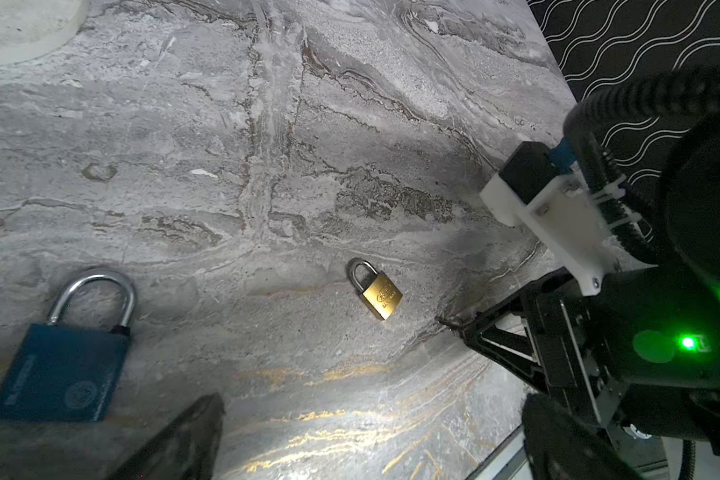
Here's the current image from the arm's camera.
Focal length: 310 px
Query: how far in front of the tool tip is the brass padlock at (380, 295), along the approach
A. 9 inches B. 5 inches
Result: B.
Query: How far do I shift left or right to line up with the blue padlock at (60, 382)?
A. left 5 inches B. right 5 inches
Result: A.
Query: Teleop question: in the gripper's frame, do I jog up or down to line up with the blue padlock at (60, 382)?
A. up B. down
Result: B.
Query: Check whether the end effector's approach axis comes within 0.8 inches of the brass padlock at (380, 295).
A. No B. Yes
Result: A.
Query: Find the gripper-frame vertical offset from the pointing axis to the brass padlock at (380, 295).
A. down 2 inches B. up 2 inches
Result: A.
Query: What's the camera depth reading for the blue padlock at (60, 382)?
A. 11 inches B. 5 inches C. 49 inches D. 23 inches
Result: B.
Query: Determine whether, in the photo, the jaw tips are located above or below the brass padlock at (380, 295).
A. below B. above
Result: A.
